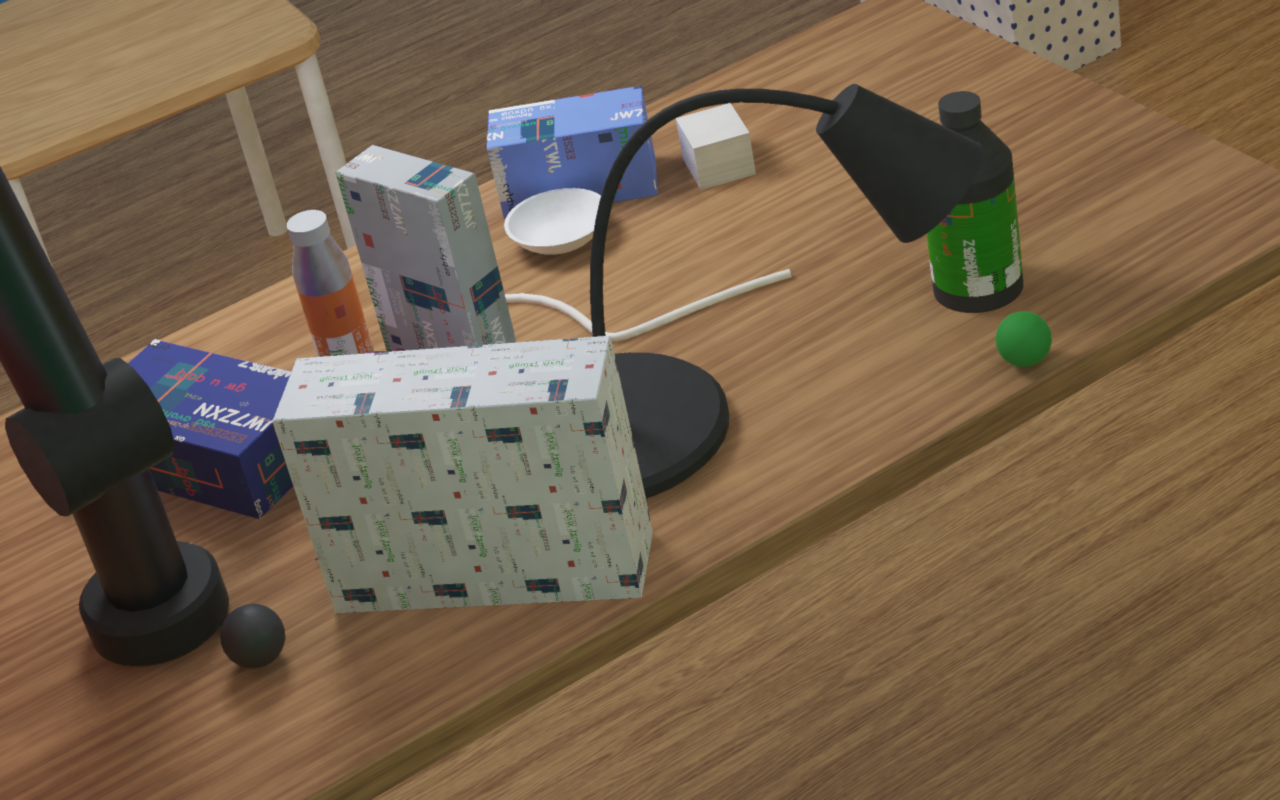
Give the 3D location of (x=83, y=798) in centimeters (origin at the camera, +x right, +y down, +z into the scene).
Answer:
(-35.3, 25.3, 150.8)

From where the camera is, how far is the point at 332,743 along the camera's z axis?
150.9 centimetres

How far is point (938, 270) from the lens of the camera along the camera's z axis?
5.777 ft

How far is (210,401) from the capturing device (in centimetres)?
173.7

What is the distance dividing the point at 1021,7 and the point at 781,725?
1256mm

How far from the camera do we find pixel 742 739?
240.5 cm

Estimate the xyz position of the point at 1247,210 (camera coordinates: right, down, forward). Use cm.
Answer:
(46.4, -14.5, 181.2)

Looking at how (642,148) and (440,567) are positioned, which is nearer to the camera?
(440,567)

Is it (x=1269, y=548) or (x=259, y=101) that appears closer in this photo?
(x=1269, y=548)

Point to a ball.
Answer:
[252, 636]

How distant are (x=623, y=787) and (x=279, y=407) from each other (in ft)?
3.153

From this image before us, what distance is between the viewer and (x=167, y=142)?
11.964 feet

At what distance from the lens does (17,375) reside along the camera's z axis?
150.2cm

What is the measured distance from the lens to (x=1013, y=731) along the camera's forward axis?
2.350 m

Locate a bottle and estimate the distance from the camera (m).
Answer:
(978, 223), 1.718 m

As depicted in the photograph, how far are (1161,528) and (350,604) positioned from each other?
1.213m

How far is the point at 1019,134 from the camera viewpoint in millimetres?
1956

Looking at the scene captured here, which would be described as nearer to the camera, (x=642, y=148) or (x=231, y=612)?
(x=231, y=612)

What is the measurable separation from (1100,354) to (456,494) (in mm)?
493
